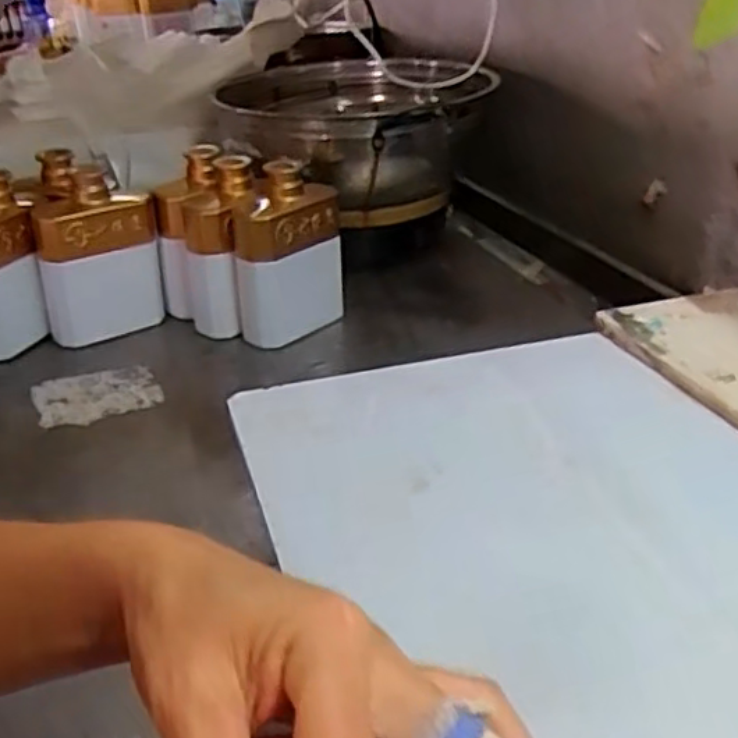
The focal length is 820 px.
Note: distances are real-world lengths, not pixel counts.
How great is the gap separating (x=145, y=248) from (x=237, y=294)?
104 mm

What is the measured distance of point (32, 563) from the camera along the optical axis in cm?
28.3

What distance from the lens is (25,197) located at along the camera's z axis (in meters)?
0.818

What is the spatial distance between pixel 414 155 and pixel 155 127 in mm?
378

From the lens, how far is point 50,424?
0.695m

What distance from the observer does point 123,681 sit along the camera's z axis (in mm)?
407

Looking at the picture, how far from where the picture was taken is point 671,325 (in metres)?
0.511

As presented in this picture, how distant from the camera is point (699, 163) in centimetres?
70.2

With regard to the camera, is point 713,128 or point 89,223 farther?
point 89,223

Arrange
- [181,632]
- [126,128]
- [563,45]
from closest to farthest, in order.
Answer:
1. [181,632]
2. [563,45]
3. [126,128]

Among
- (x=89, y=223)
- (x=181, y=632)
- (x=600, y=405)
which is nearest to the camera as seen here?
(x=181, y=632)

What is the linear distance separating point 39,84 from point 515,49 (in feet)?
2.541

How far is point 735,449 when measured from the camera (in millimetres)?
432

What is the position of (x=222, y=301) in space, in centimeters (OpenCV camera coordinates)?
(-14.6, -6.7, 80.1)

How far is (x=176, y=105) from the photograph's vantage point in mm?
990

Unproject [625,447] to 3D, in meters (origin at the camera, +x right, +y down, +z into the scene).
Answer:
(0.140, 0.043, 0.459)

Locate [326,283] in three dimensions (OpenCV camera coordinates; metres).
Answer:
(-0.042, -0.084, 0.790)

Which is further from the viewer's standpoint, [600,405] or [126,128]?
[126,128]

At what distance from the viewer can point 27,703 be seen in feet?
1.322

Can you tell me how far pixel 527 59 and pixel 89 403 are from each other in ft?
1.939

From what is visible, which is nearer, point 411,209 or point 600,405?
point 600,405

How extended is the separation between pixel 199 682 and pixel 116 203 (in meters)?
0.633

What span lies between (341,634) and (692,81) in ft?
2.008
